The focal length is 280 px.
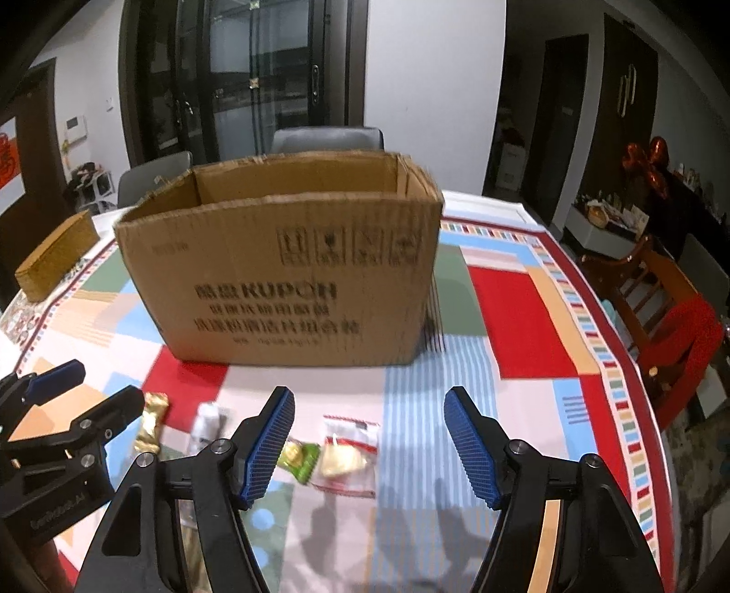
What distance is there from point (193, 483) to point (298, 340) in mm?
160

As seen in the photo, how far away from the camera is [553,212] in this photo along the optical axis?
2.169m

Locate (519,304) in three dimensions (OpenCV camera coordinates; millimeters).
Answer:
(187, -12, 315)

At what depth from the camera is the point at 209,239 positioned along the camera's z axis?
0.147 metres

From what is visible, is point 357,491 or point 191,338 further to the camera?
point 191,338

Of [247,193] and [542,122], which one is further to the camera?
[542,122]

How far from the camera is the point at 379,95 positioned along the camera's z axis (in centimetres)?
95.4

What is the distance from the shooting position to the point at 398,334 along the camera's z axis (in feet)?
0.694

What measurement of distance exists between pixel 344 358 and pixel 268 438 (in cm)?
15.0

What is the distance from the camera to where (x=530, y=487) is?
50mm

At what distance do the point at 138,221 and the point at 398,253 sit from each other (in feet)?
0.574

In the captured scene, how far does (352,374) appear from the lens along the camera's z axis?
0.241 metres

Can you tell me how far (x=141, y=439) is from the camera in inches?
6.58

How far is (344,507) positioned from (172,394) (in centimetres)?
18.5

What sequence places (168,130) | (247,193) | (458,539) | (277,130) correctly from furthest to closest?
(168,130), (277,130), (247,193), (458,539)

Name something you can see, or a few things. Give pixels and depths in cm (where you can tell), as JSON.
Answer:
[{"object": "open cardboard box", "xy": [292, 283], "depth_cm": 17.4}, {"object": "wooden chair", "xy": [661, 310]}, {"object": "woven straw box", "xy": [57, 253]}, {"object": "green candy", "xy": [299, 459], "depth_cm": 17.4}, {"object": "gold-wrapped candy", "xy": [152, 421], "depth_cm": 17.9}]

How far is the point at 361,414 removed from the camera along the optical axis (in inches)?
8.43

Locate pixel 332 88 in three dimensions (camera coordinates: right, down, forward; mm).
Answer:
(-175, -1076, 1012)
